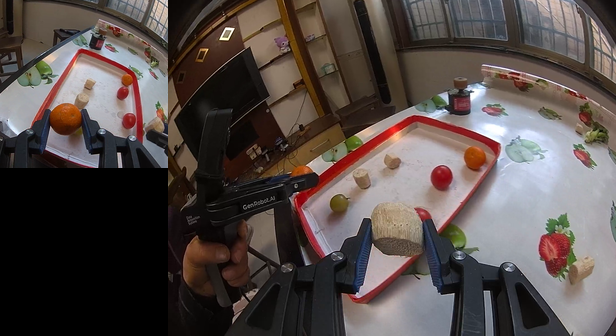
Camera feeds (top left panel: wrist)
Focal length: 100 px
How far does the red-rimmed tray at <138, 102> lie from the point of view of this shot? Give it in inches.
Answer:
9.7 inches from the camera.
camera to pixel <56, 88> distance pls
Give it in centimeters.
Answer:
Estimated at 19.3 centimeters.
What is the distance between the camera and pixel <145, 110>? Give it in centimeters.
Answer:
It's roughly 27.1 centimeters from the lens.
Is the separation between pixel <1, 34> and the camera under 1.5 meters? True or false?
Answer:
True
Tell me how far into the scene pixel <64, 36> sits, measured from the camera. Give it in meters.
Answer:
1.092 meters, roughly.
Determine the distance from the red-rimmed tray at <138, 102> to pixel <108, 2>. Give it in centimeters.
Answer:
~154.0 centimeters
